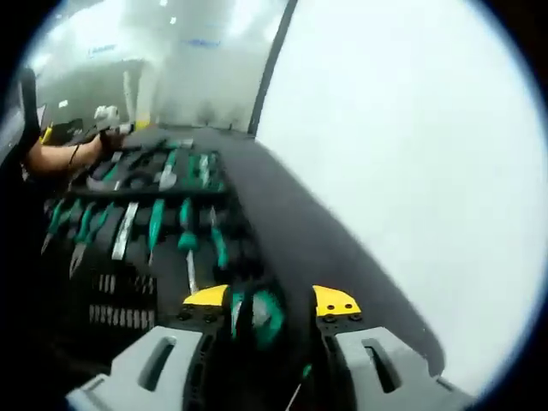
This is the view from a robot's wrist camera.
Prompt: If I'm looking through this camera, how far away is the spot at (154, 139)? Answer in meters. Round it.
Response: 0.59 m.

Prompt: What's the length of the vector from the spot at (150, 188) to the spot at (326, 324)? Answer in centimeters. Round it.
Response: 33 cm.

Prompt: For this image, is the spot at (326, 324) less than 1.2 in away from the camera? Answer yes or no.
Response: No.

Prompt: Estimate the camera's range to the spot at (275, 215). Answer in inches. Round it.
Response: 13 in.

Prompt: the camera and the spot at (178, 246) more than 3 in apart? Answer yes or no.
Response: Yes.

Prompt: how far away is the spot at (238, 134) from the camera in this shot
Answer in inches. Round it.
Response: 41 in.

